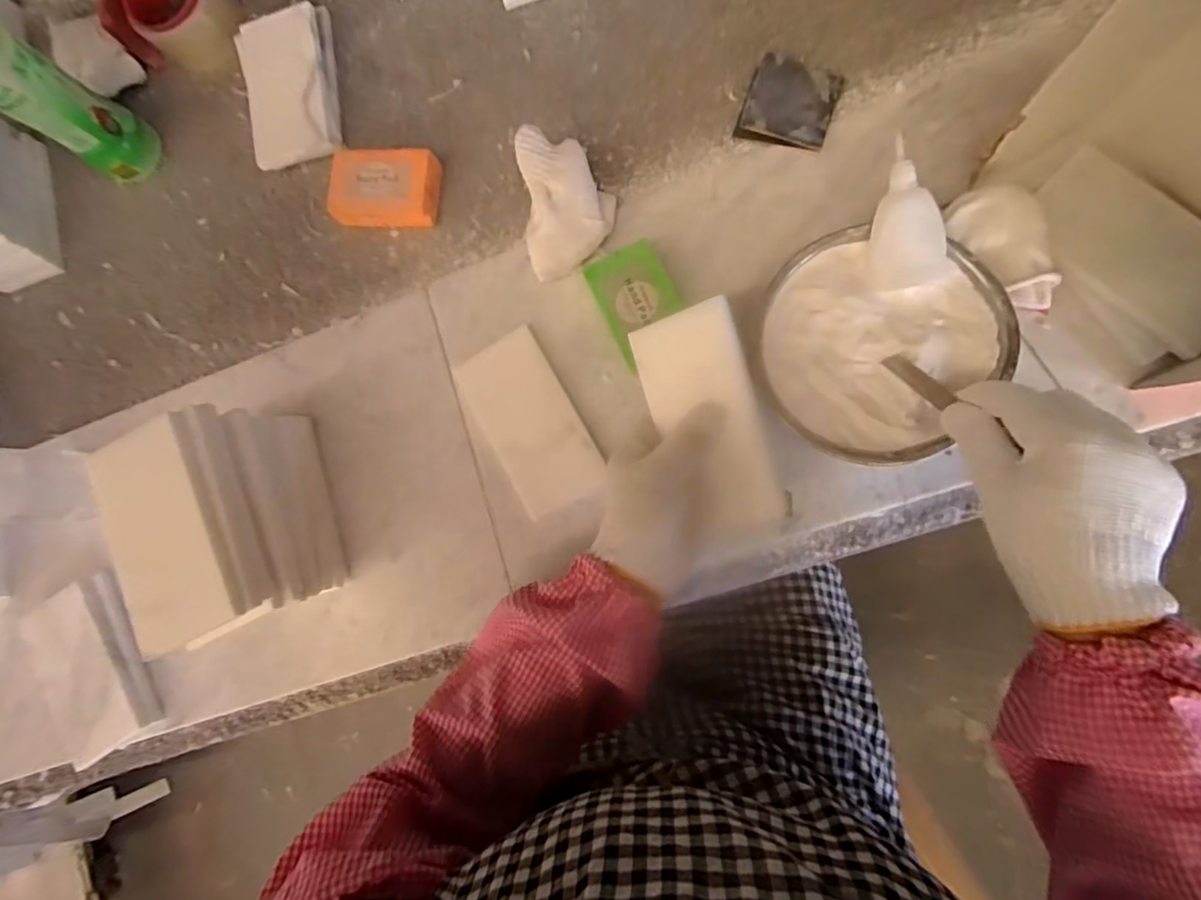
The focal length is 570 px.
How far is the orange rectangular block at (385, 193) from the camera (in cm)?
51.0
